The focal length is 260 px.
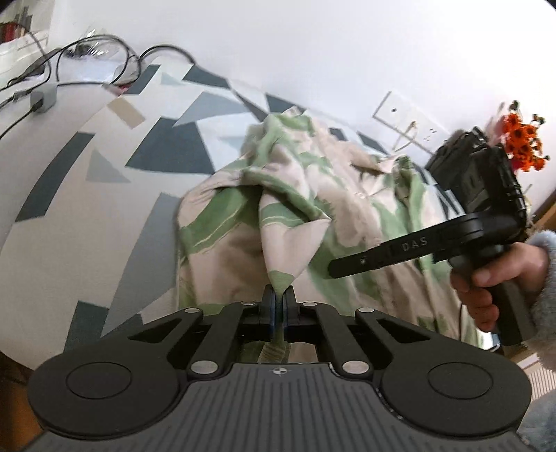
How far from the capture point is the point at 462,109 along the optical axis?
22.47 inches

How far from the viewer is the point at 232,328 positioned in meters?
0.081

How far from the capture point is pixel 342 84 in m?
0.554

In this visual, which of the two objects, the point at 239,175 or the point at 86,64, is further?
the point at 86,64

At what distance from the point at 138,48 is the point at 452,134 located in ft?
2.953

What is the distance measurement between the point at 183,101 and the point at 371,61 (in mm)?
448

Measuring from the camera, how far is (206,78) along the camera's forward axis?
482 mm

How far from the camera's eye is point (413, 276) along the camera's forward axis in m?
0.296

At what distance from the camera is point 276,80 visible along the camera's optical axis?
541 millimetres

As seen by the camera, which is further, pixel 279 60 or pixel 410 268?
pixel 279 60

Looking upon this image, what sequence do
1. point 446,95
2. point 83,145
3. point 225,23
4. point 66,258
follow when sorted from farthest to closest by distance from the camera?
point 446,95 > point 225,23 > point 83,145 > point 66,258

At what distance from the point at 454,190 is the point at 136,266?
826mm

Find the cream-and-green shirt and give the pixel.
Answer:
[313, 216]

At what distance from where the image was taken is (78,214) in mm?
178

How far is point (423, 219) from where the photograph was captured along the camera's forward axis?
39.6 cm

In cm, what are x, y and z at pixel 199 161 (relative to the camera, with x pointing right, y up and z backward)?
(-9.3, 8.1, -29.1)

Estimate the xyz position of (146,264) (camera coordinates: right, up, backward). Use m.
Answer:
(-0.106, -0.027, -0.187)

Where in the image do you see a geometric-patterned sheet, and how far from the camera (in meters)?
(104,195), 0.203 meters

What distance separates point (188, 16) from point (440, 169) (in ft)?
2.661
